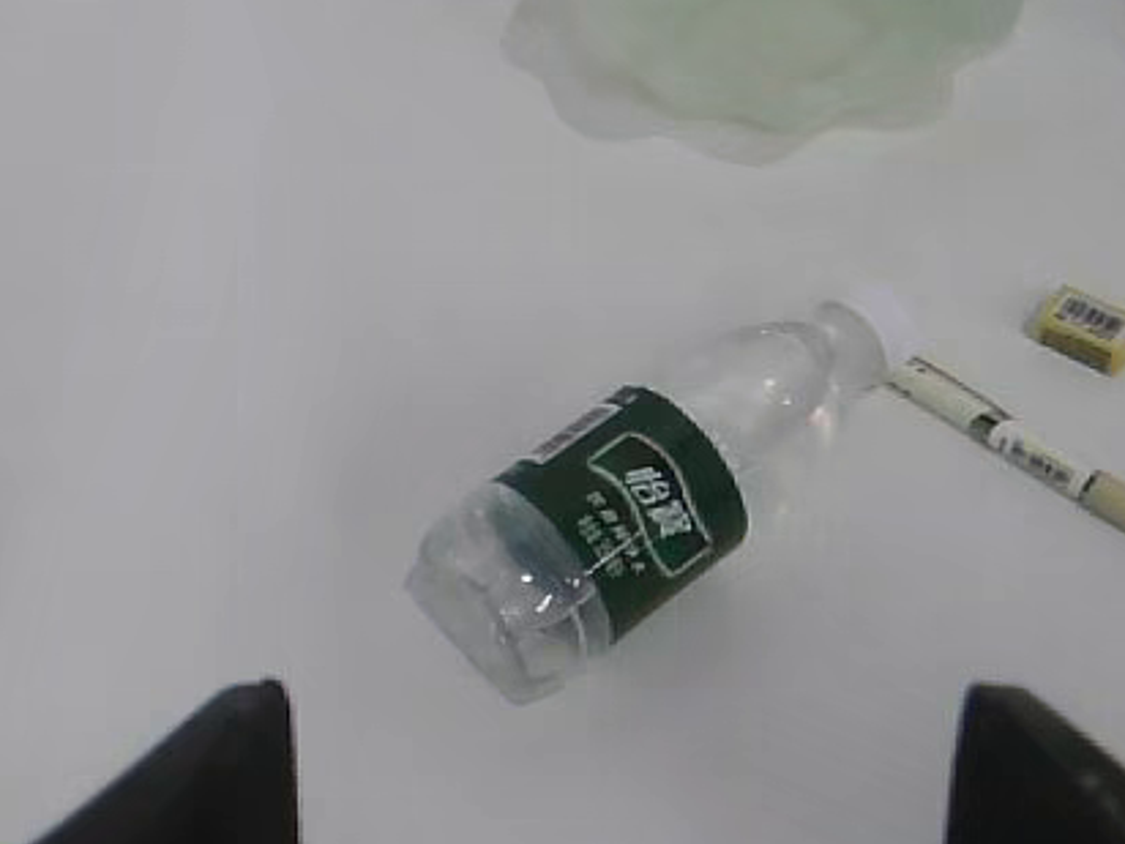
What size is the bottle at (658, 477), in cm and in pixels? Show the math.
Actual size ≈ 18.0 cm
Endpoints: (450, 640), (894, 295)
Size in the image = sqrt((894 - 450)^2 + (640 - 295)^2) = 562 px
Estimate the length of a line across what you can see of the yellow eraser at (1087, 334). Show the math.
Actual size ≈ 2.4 cm
Endpoints: (1075, 360), (1103, 301)
Size in the image = sqrt((1103 - 1075)^2 + (360 - 301)^2) = 65 px
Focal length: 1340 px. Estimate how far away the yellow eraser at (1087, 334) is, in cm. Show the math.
Distance from the camera = focal length * actual size / size in the image = 1340 * 2.4 / 65 = 49.5 cm
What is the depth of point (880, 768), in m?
0.373
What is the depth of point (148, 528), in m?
0.437
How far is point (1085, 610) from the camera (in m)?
0.403
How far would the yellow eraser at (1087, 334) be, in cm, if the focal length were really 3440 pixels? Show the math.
Distance from the camera = focal length * actual size / size in the image = 3440 * 2.4 / 65 = 127.0 cm
